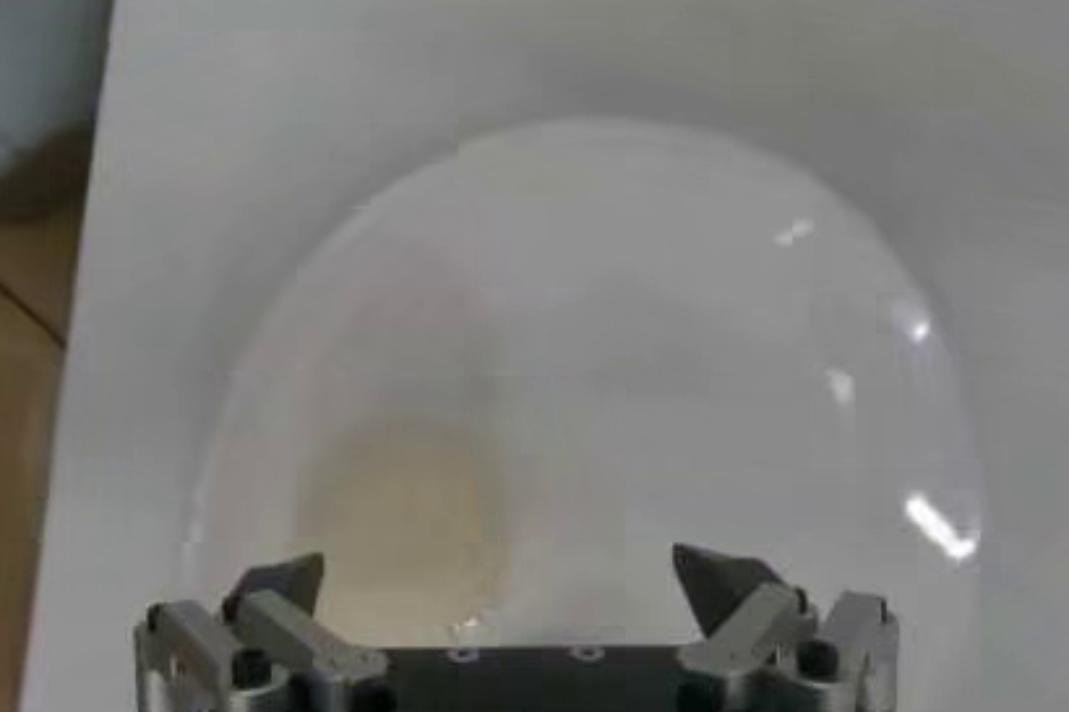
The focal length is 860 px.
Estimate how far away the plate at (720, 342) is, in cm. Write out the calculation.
Actual size ≈ 29.1 cm
Opposite edges: (246, 350), (970, 444)
Apparent size = √((970 - 246)² + (444 - 350)²) = 730 px
Depth = focal length × actual size / apparent size = 860 × 29.1 / 730 = 34.3 cm
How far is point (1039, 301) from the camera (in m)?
0.38
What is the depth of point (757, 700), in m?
0.15
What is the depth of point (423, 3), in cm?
32.7
